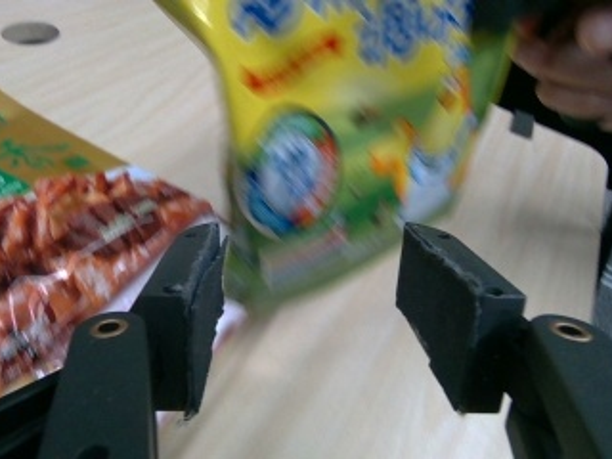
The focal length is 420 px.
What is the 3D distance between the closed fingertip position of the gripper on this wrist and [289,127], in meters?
0.046

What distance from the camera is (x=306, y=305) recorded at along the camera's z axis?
0.239m

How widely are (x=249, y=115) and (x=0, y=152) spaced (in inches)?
8.89

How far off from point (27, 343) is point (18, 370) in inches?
0.50

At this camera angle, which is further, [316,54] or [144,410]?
[316,54]

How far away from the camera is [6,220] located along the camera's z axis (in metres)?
0.221

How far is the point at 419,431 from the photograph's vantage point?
206 mm

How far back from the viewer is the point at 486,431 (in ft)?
0.700

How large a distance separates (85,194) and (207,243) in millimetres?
195

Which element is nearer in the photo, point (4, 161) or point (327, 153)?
point (327, 153)

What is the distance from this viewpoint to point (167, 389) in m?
0.074

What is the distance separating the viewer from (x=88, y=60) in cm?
36.2

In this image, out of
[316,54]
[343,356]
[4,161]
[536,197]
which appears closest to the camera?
[316,54]

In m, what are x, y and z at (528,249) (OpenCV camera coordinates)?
(0.159, 0.015, 0.310)

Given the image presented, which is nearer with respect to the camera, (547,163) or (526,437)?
(526,437)

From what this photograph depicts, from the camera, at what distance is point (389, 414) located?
0.208m

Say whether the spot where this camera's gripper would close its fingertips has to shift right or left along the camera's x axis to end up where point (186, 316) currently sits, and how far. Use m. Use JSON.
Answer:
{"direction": "left", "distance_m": 0.022}

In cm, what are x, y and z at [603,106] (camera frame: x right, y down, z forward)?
(15.6, -6.5, 22.9)

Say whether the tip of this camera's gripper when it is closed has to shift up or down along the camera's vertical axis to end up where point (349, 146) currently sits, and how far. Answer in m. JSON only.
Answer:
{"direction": "up", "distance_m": 0.037}

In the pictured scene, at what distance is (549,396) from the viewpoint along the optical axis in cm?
6.1

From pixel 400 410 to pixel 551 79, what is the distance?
188mm

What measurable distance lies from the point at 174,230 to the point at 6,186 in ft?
0.344

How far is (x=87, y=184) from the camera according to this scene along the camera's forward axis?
0.253 meters

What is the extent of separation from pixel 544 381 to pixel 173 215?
0.226 m

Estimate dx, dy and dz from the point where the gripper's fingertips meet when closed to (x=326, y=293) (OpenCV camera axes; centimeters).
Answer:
(1.0, 3.0, 13.3)

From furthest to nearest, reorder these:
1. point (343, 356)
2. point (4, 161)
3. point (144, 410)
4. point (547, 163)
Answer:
point (547, 163)
point (4, 161)
point (343, 356)
point (144, 410)

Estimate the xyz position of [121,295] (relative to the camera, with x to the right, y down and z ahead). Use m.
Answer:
(-0.097, 0.035, 0.212)
